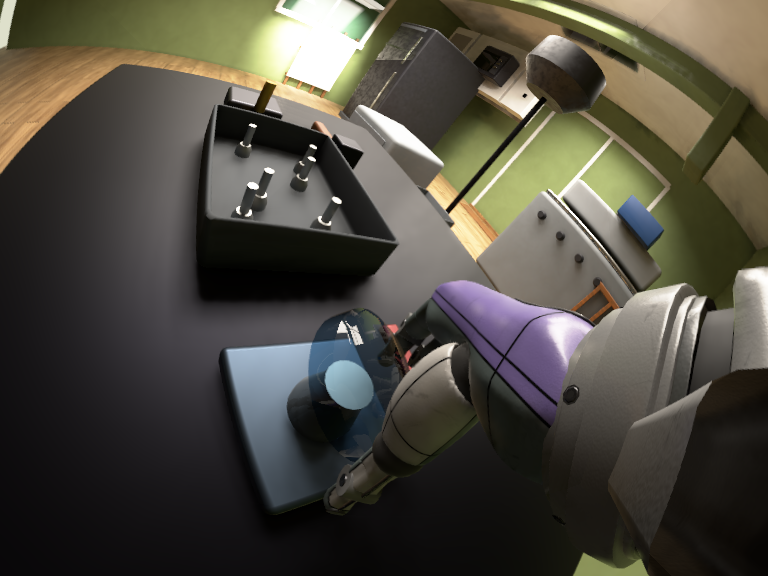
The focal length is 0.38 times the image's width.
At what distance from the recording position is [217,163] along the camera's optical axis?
1.088 ft

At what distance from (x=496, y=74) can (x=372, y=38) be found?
96.76 inches

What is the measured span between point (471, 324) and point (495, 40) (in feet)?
18.355

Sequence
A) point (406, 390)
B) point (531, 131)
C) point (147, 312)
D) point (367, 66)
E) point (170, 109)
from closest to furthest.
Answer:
point (406, 390) → point (147, 312) → point (170, 109) → point (531, 131) → point (367, 66)

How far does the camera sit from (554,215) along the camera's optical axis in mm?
2298

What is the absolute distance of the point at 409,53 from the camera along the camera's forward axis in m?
2.993

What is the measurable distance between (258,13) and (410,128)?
10.670 feet

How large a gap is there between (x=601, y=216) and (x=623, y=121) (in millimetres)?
2308

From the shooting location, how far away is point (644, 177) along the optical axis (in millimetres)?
2565

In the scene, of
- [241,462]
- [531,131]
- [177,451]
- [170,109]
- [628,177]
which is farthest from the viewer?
[531,131]

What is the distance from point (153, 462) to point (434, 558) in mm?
223

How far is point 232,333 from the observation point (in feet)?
0.698

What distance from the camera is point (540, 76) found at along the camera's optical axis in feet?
4.223

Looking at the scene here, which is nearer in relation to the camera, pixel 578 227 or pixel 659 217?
pixel 578 227

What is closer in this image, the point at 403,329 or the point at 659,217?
the point at 403,329

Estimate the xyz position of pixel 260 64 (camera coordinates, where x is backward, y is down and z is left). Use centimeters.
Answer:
(-357.6, -377.9, 208.8)

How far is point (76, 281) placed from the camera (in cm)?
14.0

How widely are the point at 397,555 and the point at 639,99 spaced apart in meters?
4.469

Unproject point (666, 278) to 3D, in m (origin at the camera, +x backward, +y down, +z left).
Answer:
(-2.430, -0.120, -3.567)

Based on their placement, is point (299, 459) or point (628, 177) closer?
point (299, 459)

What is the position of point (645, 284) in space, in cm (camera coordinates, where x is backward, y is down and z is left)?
(-178.8, -3.0, -225.5)

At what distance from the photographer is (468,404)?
0.266ft

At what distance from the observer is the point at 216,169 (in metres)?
0.322
